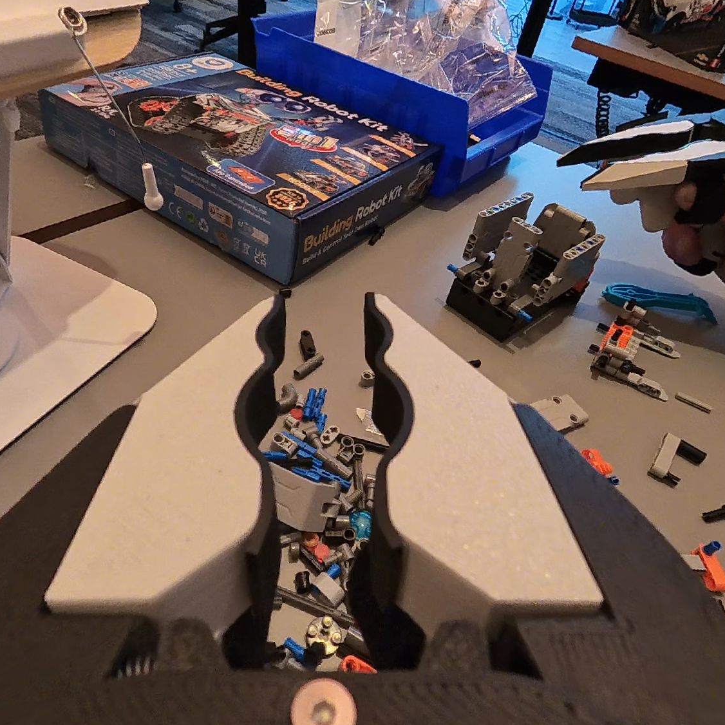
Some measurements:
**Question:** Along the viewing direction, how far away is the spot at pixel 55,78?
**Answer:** 9.7 inches.

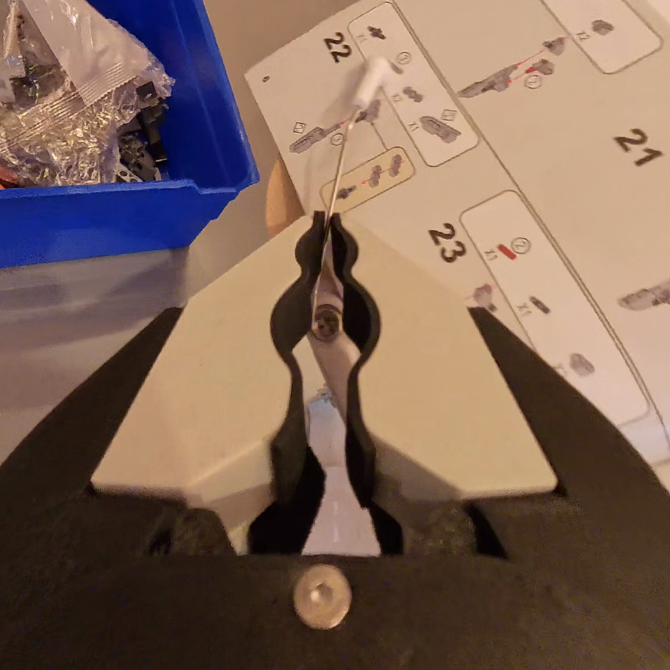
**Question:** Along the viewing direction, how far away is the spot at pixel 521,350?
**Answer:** 3.4 inches.

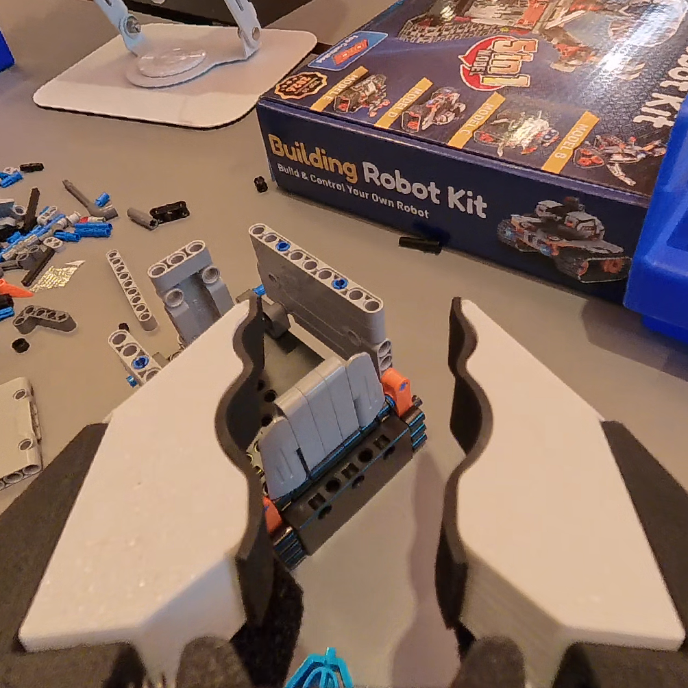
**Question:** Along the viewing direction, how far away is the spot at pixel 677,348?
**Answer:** 9.4 inches.

